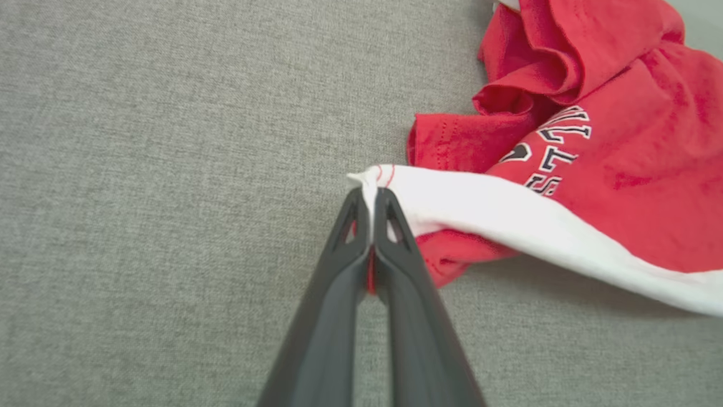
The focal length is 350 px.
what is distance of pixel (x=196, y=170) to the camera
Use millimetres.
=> roughly 133 millimetres
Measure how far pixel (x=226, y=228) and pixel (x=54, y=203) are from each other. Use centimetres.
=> roughly 5.8 centimetres
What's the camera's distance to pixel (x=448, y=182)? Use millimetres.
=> roughly 120 millimetres
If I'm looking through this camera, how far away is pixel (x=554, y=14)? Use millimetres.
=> roughly 153 millimetres
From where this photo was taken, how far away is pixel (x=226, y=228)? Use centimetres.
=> roughly 13.0 centimetres
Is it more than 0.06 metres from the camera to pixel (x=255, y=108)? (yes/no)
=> yes
